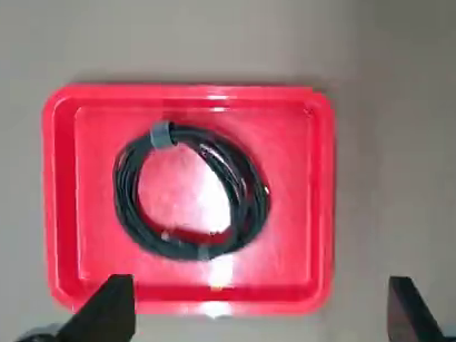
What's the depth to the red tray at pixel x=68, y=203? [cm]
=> 51.9 cm
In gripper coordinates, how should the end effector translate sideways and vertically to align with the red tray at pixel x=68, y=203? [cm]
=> left by 26.3 cm / down by 6.9 cm
